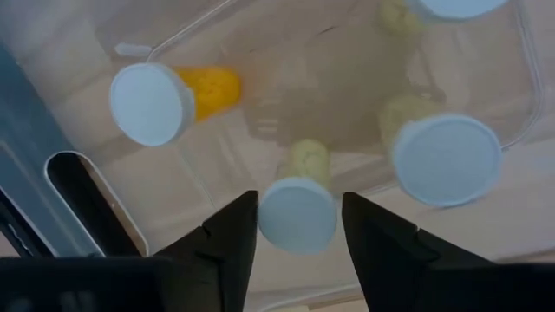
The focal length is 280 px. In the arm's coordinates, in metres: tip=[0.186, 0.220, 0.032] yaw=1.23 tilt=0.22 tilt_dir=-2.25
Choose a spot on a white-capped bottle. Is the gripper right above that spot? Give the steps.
White-capped bottle: pixel (297, 212)
Going straight down, the gripper lands at: (305, 207)
Error right in the picture ≈ -0.001 m
Error up in the picture ≈ 0.005 m
Picture right, in the arm's axes = (cos(yaw), sin(yaw)) = (cos(1.23), sin(1.23)) = (0.334, 0.942)
Picture up, in the arm's axes = (-sin(yaw), cos(yaw)) = (-0.942, 0.334)
Move = error right * picture right + error up * picture up = -0.001 * (0.334, 0.942) + 0.005 * (-0.942, 0.334) = (-0.005, 0.001) m
Goal = tip + move = (0.186, 0.220) + (-0.005, 0.001) = (0.181, 0.221) m
Distance to move = sqrt((-0.005)^2 + 0.001^2) = 0.005 m
Lined up (within 0.02 m)? 0.005 < 0.02, so yes
